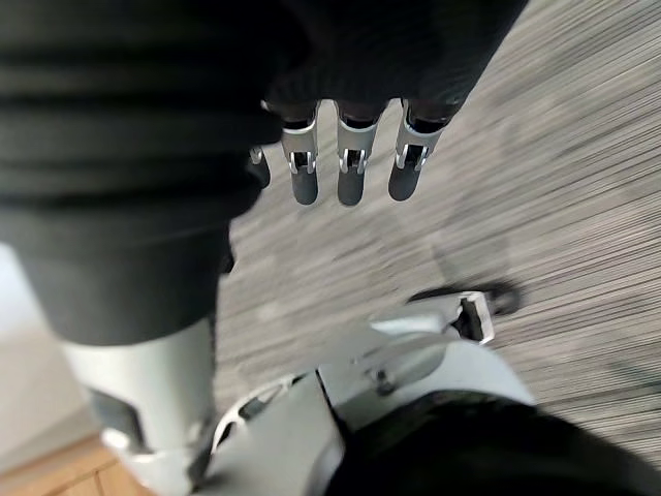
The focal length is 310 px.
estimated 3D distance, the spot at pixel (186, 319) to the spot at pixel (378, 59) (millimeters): 69
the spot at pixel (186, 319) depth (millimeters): 66
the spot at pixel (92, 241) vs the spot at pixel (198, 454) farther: spot at pixel (198, 454)
